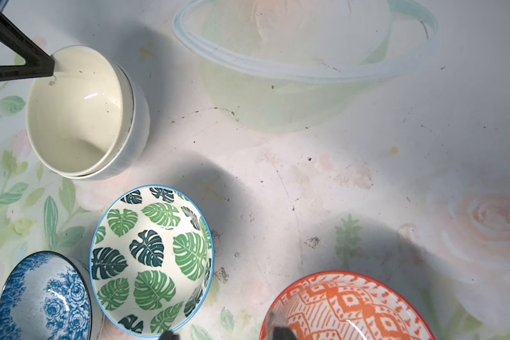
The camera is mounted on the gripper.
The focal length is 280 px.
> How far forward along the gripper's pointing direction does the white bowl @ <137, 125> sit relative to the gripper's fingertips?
It's 20.1 cm.
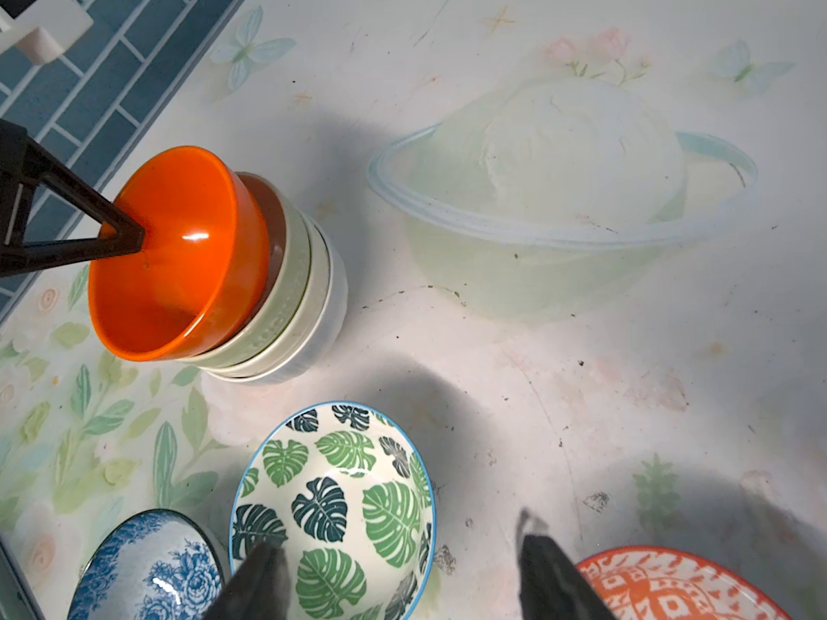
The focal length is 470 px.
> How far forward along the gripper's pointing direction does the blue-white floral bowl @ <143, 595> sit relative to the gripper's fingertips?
It's 12.9 cm.
